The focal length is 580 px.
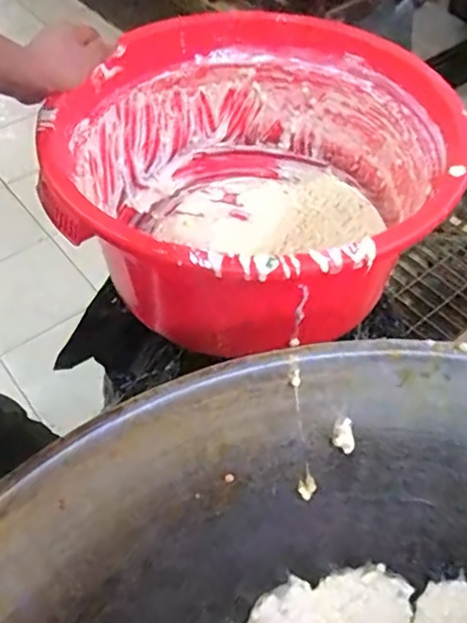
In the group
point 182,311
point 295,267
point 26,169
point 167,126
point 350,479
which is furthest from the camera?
point 26,169

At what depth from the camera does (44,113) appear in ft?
1.920

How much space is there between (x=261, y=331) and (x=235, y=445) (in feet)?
0.477

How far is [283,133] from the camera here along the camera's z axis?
83.1cm

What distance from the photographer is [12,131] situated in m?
2.089

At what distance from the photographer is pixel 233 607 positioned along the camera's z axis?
0.507 metres

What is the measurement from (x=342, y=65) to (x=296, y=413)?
479mm

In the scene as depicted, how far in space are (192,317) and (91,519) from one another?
23.4cm

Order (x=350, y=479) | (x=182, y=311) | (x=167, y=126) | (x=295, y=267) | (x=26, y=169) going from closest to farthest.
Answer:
(x=295, y=267) → (x=350, y=479) → (x=182, y=311) → (x=167, y=126) → (x=26, y=169)

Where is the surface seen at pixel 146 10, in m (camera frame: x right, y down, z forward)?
(-0.135, -0.467, 0.885)

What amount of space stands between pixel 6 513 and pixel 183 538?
0.491 ft

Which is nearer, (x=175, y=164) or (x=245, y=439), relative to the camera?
(x=245, y=439)

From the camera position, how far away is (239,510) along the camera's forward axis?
503 mm

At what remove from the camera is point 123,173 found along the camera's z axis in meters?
0.769

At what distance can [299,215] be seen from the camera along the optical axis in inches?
30.78

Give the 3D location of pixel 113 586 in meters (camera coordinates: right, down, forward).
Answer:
(-0.096, 0.218, 0.461)

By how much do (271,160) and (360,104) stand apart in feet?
0.553

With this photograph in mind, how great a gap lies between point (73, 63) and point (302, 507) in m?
0.514

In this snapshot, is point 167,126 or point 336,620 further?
point 167,126

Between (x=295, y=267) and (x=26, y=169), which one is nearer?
(x=295, y=267)

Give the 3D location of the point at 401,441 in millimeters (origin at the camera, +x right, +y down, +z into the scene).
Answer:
(147, 113, 506)

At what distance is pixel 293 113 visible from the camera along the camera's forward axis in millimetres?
800

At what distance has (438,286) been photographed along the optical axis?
5.438 ft
